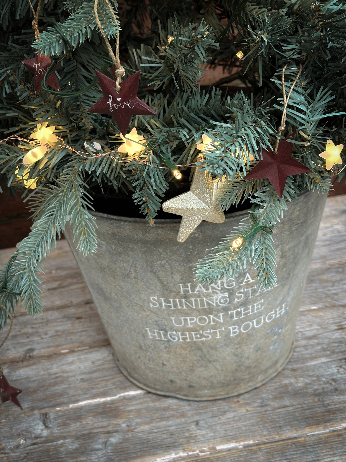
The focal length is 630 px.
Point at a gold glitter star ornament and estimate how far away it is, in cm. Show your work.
Location: (196, 204)
Edge pixels: (178, 240), (211, 176)
Span in the image = √((211 − 178)² + (240 − 176)²) = 72 px
Physical span ≈ 7.3 cm
Distance from the camera = focal length × physical span ÷ span in the image = 630 × 7.3 ÷ 72 = 63.9 cm
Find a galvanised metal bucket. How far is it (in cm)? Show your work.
Location: (192, 313)
Edge pixels: (96, 304), (299, 302)
Span in the image = √((299 − 96)² + (304 − 302)²) = 203 px
Physical span ≈ 25.2 cm
Distance from the camera = focal length × physical span ÷ span in the image = 630 × 25.2 ÷ 203 = 78.2 cm
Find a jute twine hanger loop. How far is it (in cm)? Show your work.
Location: (286, 102)
Edge pixels: (276, 153), (300, 64)
Span in the image = √((300 − 276)² + (153 − 64)²) = 92 px
Physical span ≈ 8.9 cm
Distance from the camera = focal length × physical span ÷ span in the image = 630 × 8.9 ÷ 92 = 60.9 cm
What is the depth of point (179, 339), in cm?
80.2
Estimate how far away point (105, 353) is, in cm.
98.4
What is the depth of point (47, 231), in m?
0.644
